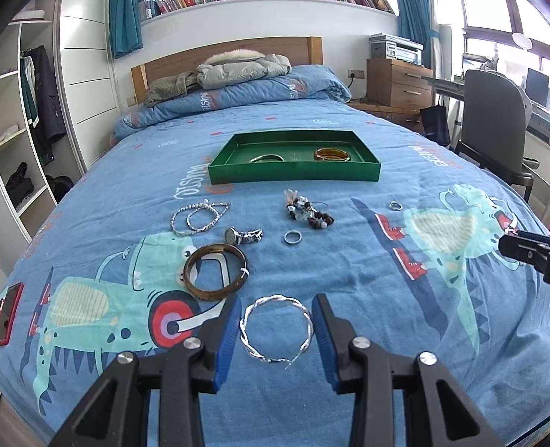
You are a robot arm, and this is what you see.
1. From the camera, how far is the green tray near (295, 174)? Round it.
38 cm
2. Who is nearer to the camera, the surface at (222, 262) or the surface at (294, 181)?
the surface at (222, 262)
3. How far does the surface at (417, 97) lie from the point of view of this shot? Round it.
149 cm
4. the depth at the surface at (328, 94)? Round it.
134 cm
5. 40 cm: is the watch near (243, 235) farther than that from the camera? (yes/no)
no
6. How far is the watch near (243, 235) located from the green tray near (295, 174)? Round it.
15 cm
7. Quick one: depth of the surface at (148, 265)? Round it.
26 cm
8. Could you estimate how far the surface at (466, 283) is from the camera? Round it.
20 cm
